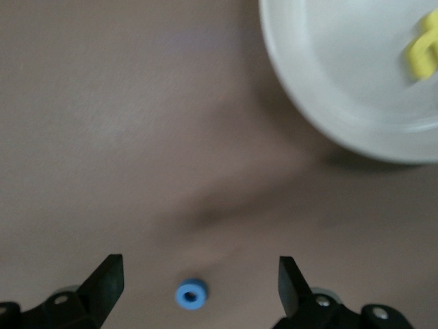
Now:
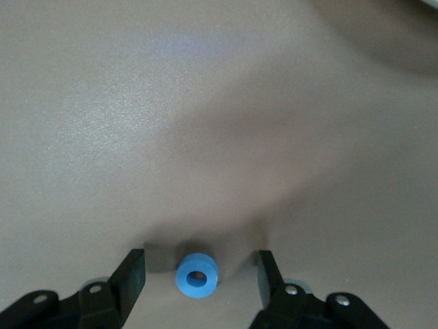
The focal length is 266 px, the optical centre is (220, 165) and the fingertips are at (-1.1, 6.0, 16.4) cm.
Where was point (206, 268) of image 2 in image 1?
[196, 290]
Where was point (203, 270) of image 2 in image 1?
[194, 291]
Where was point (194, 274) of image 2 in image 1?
[188, 293]
